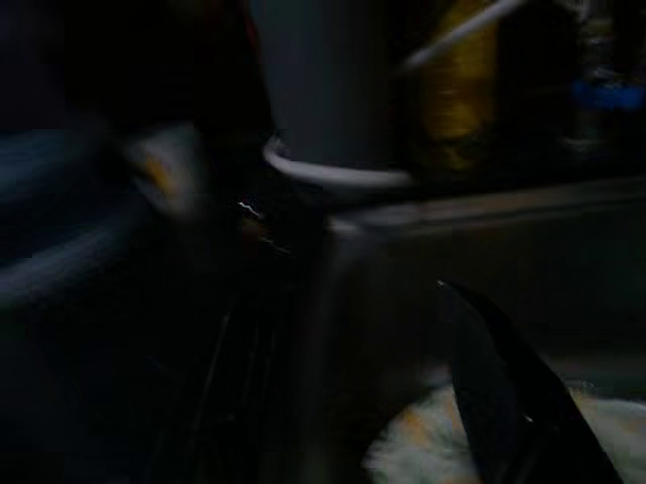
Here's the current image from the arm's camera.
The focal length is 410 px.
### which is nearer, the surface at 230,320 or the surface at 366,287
the surface at 230,320

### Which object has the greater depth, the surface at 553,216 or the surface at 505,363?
the surface at 553,216

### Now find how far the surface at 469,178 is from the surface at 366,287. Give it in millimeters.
155 mm

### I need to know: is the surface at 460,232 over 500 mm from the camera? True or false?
false

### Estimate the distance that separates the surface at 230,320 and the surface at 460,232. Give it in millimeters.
325 mm

